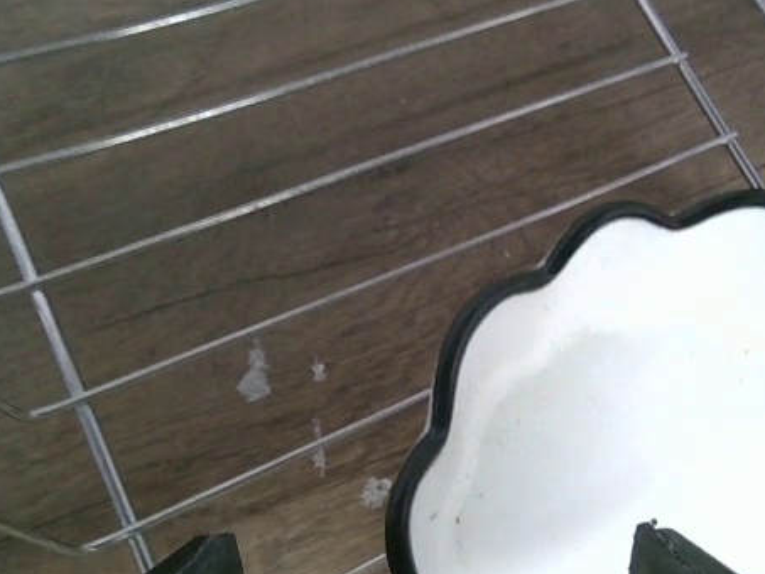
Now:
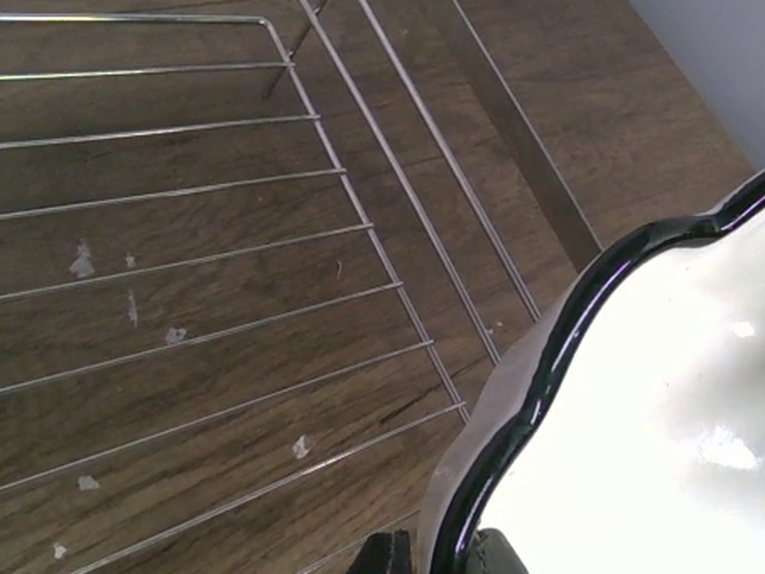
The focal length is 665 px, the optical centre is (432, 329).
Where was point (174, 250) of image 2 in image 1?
[380, 350]
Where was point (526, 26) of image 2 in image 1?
out of view
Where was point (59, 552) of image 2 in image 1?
out of view
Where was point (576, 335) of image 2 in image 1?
moved
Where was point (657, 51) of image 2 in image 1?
out of view
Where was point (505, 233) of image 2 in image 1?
out of view
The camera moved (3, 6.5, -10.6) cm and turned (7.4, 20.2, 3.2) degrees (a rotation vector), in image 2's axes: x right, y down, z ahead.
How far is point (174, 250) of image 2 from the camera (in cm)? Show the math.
In image 1: (380, 350)
Lens distortion: small
Corrected for the turn = (380, 350) rotated by (-7.4, -20.2, -3.2) degrees = (128, 454)
Parallax in y = 454 - 250 = 204 px
Pixels from centre = 454 - 329 = 125 px
Depth = (focal length × move down - pixels from centre × move ahead) / parallax = (665 × 6.5 - 125 × (-10.6)) / 204 = (4322.5 - (-1325)) / 204 = 5647.5 / 204 = 27.7 cm
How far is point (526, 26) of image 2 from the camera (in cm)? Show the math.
In image 1: out of view, so can't triangulate
Depth ≈ 47.1 cm
